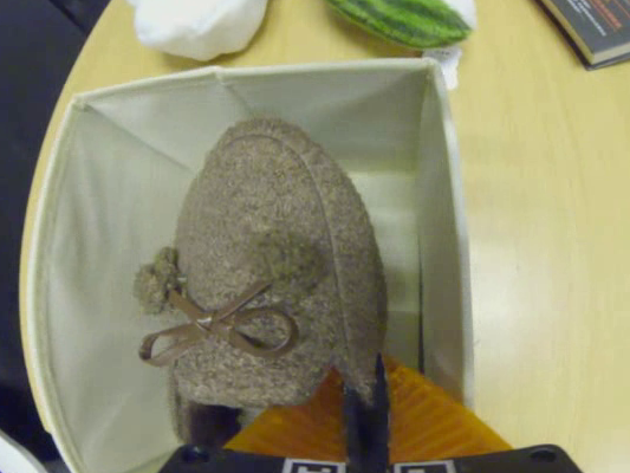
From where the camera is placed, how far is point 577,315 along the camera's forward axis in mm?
230

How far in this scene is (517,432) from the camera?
22.1 cm

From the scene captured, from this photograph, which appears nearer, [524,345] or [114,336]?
[114,336]

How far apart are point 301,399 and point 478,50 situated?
35.9cm

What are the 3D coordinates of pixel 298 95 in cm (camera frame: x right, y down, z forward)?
(-1.0, -7.5, 16.8)

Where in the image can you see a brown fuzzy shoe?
(272, 234)

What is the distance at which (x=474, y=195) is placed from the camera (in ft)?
0.889

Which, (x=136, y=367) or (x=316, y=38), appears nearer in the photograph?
(x=136, y=367)

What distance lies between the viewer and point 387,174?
276 mm

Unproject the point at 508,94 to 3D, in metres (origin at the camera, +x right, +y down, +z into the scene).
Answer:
(0.170, -0.144, 0.285)

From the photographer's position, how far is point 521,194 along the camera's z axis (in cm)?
26.3

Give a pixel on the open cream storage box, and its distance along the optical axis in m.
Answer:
(109, 234), 0.204 m

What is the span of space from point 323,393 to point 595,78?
387 millimetres

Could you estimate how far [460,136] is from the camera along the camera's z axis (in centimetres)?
28.5

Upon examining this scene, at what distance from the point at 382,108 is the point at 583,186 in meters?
0.201

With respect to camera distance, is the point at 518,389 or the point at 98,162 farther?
the point at 518,389

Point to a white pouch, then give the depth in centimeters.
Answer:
(202,0), 26.2 centimeters

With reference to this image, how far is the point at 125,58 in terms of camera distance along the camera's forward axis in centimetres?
39.6

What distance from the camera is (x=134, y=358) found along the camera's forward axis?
0.704 ft

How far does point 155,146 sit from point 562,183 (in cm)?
30.7
